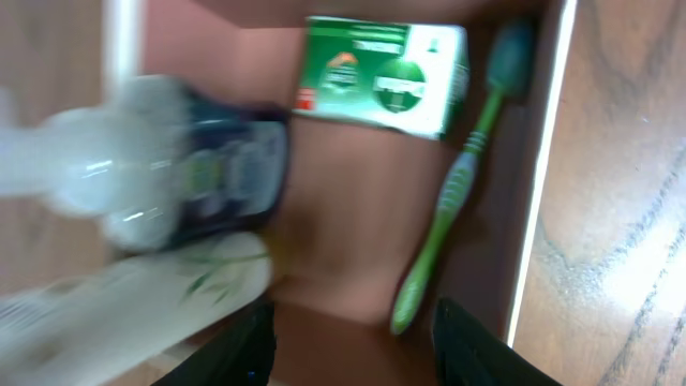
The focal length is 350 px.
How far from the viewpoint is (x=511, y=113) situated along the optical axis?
0.184 metres

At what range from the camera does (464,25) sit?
18.1 centimetres

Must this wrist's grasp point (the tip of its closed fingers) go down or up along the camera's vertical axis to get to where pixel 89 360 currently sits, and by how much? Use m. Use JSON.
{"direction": "down", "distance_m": 0.022}

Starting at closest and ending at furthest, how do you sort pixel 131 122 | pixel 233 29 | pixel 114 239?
1. pixel 131 122
2. pixel 114 239
3. pixel 233 29

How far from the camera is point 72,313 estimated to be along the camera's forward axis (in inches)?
4.79

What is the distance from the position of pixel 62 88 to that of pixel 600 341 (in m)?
0.454

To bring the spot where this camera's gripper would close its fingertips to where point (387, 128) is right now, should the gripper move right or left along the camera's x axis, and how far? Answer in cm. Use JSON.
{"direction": "right", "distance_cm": 2.4}

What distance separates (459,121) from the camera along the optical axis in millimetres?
196

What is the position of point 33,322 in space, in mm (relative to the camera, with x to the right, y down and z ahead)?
(-104, 43, 115)

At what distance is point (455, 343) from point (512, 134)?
0.140 meters

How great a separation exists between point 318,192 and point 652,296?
18.8 centimetres

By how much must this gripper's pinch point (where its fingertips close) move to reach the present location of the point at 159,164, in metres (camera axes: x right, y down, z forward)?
(-0.074, -0.045, 0.044)

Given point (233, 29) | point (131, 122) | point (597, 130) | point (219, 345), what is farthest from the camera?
point (233, 29)

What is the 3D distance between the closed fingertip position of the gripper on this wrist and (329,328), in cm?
13.7

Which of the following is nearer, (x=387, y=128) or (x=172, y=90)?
(x=172, y=90)

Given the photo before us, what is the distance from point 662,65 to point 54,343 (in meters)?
0.275

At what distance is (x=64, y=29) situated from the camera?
1.021ft

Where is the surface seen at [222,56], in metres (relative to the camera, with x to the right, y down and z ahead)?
(-0.078, -0.087, 0.219)

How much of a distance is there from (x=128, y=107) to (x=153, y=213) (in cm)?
4.5

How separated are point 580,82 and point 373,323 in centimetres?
18.1

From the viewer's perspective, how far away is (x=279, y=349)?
0.618ft

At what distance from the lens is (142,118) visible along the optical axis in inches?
5.47

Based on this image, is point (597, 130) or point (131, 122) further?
point (597, 130)

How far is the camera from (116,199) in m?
0.133

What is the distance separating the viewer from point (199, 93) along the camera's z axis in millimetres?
158

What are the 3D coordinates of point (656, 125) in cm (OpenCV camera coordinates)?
(15.1, -3.3, 16.7)

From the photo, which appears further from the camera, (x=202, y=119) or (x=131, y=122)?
(x=202, y=119)
